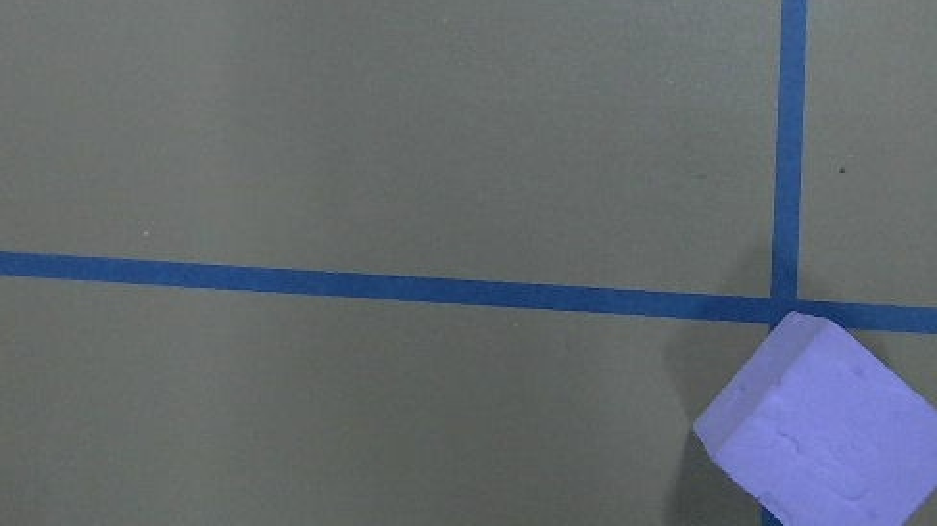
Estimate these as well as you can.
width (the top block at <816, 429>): 73 millimetres
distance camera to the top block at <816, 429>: 287 millimetres
